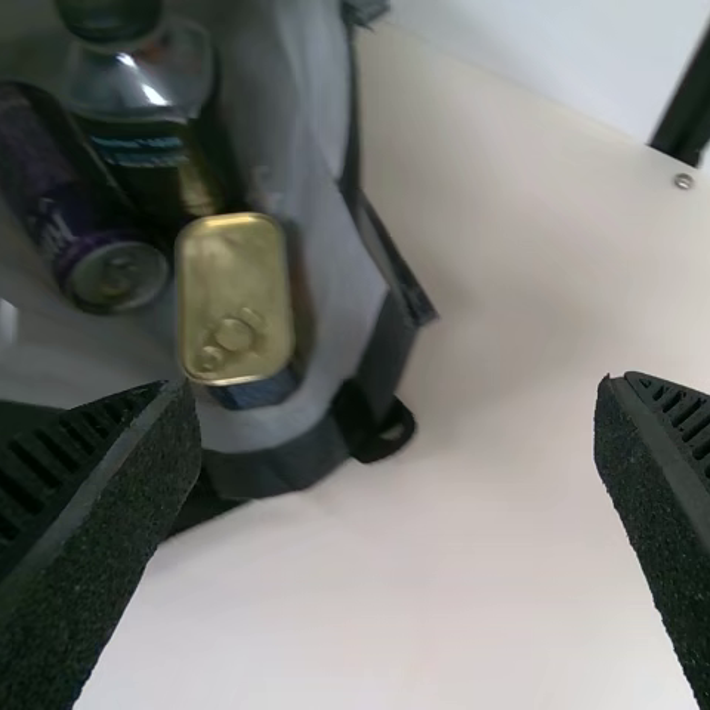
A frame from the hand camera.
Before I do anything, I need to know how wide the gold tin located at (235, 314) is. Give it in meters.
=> 0.055 m
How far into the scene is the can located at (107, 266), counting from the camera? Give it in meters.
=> 0.301 m
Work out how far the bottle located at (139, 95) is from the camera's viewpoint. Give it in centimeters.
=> 24.0 cm
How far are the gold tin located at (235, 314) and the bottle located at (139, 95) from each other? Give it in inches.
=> 4.1 in
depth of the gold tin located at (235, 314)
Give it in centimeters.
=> 29.0 cm
